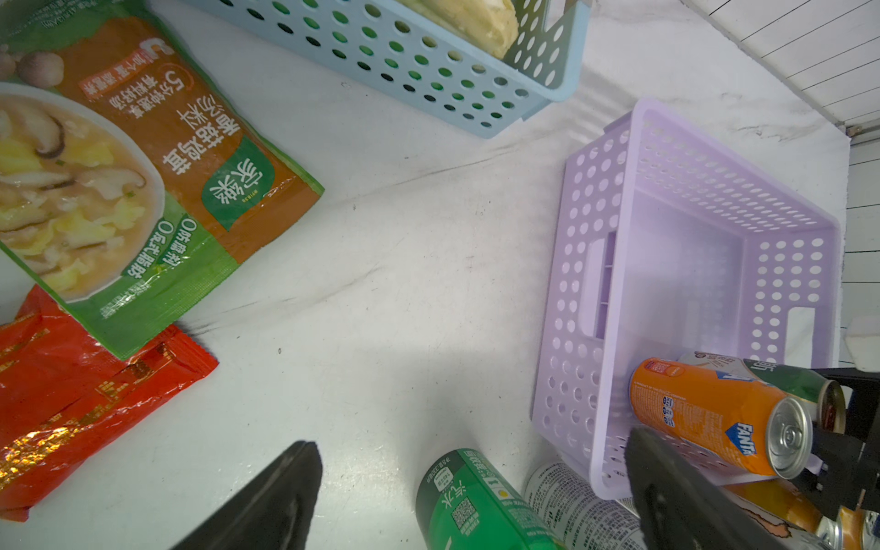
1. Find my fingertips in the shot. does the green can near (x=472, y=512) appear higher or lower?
lower
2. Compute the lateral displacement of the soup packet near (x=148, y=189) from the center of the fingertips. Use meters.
left by 0.154 meters
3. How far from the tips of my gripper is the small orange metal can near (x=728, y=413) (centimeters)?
around 25.0 centimeters
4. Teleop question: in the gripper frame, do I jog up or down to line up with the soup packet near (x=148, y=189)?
up
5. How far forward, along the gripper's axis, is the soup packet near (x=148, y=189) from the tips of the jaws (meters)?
around 0.094 meters
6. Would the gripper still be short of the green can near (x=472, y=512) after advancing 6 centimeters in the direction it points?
nope
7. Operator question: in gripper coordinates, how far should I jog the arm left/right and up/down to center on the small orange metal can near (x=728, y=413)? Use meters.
right by 0.205 meters / down by 0.102 meters
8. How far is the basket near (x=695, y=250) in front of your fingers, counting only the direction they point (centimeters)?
around 27.3 centimeters
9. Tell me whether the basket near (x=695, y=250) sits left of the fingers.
nope
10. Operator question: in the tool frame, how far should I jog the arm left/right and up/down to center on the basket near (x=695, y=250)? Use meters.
right by 0.280 meters / down by 0.050 meters
